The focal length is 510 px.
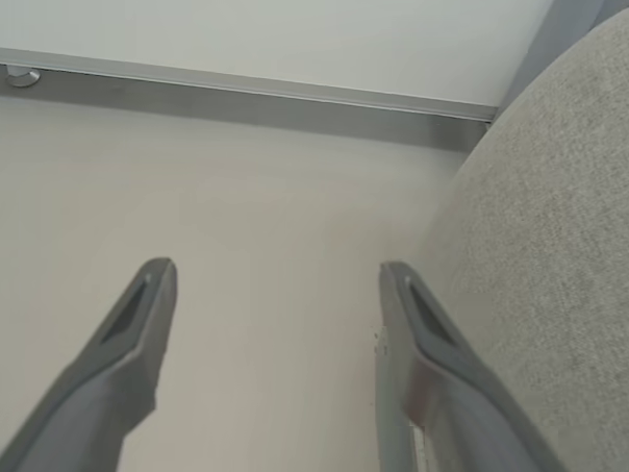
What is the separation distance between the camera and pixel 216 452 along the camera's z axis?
1.170ft

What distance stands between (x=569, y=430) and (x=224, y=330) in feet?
0.964

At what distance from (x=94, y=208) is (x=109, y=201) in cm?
1.6

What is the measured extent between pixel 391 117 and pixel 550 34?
0.188 m

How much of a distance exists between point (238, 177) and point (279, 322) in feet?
0.546

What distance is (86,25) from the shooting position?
0.459m

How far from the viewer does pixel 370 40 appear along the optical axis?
477mm

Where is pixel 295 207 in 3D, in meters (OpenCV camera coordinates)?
(-0.020, -0.028, 0.504)

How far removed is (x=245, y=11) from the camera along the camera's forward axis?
453 millimetres

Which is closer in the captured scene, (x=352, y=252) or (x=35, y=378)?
(x=35, y=378)

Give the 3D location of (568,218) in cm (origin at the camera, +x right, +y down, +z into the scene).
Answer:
(8.8, -0.6, 19.0)

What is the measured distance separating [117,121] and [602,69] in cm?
47.0

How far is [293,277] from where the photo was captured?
1.494 feet

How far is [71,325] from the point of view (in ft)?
1.287

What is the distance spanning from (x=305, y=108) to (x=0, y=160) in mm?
334

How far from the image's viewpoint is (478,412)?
2.97 inches

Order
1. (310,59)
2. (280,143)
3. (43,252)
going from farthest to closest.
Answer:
(280,143) → (310,59) → (43,252)

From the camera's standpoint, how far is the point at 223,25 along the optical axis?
1.517 ft

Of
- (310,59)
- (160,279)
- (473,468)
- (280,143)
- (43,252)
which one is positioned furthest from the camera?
(280,143)

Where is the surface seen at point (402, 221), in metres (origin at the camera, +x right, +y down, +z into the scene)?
(0.085, -0.014, 0.516)

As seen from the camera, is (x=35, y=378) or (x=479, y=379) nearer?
(x=479, y=379)

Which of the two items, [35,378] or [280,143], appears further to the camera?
[280,143]

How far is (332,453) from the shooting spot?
372 mm
